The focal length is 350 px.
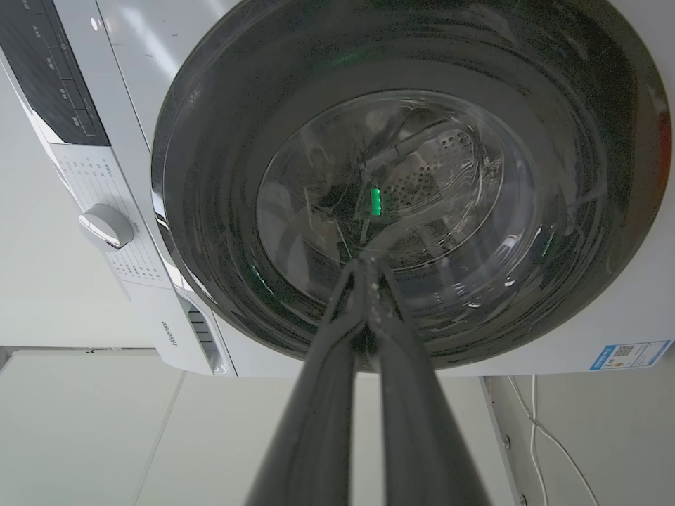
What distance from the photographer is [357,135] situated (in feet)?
1.14

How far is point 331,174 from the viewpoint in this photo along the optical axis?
381 millimetres

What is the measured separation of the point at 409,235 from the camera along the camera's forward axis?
44.0cm

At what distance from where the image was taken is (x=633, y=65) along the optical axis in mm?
249

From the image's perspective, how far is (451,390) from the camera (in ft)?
4.61

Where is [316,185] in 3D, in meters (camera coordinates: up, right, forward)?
(0.075, -0.024, 0.384)

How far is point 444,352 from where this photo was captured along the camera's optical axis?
0.48m

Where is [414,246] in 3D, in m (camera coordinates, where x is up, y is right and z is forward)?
(0.010, 0.101, 0.450)

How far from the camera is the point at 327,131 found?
0.34 m

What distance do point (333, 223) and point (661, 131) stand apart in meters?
0.33

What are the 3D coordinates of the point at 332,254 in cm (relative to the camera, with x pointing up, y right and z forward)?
(0.0, -0.7, 45.0)

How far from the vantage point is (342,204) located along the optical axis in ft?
1.35

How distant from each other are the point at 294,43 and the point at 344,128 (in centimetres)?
9.8

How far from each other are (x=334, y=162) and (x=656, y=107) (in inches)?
11.65

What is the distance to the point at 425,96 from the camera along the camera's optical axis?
0.30 metres
